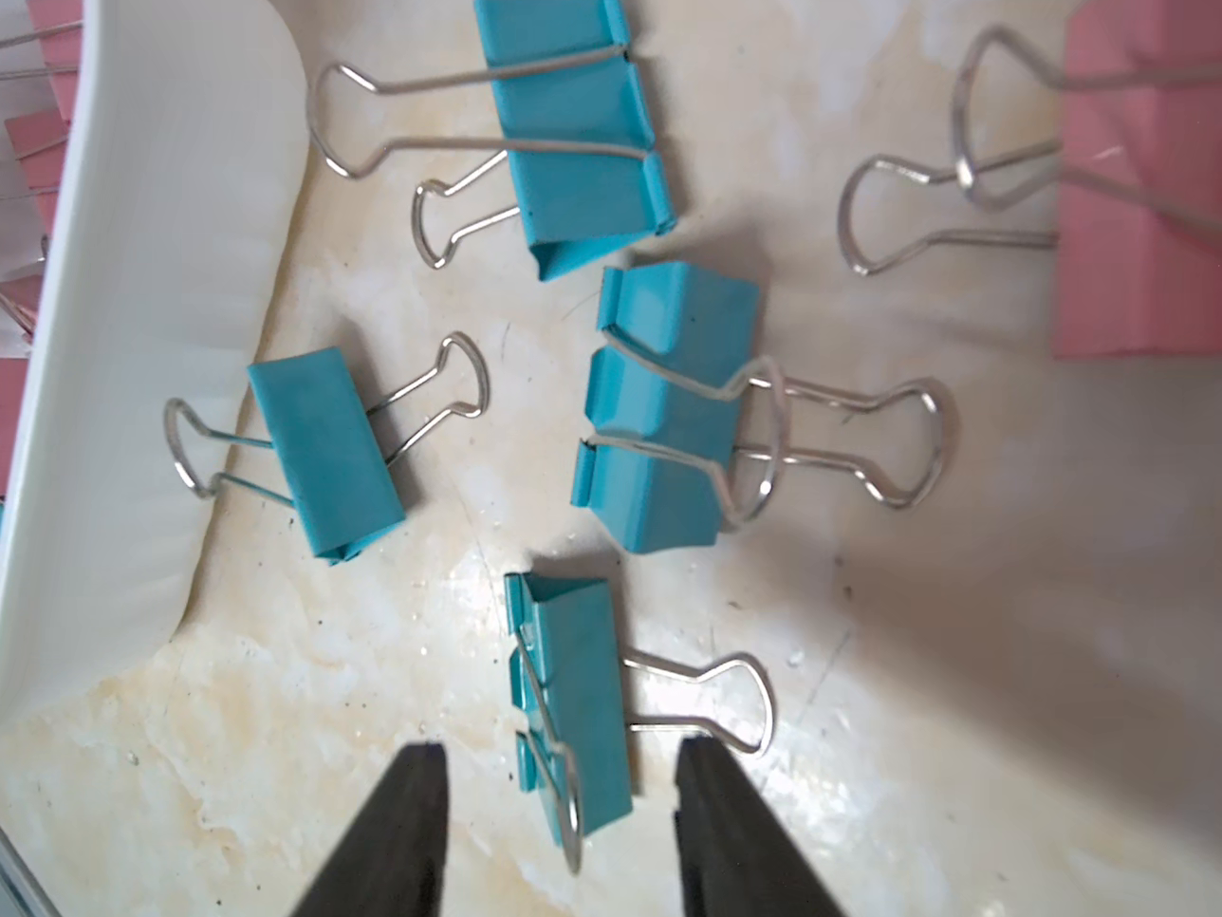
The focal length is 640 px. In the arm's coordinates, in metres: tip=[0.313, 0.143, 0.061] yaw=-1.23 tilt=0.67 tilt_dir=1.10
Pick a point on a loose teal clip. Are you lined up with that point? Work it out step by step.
Loose teal clip: pixel (573, 697)
Where the gripper would land, going straight down: (672, 674)
Gap right in the picture ≈ -0.017 m
Gap up in the picture ≈ -0.003 m
Picture right, in the arm's axes = (cos(yaw), sin(yaw)) = (cos(-1.23), sin(-1.23)) = (0.334, -0.942)
Picture up, in the arm's axes = (-sin(yaw), cos(yaw)) = (0.942, 0.334)
Move = gap right × picture right + gap up × picture up = -0.017 × (0.334, -0.942) + (-0.003) × (0.942, 0.334) = (-0.009, 0.015) m
Target = tip + move = (0.313, 0.143) + (-0.009, 0.015) = (0.304, 0.158) m
Distance to move = √((-0.009)² + 0.015²) = 0.017 m
Lined up (within 0.02 m)? 0.017 < 0.02, so yes
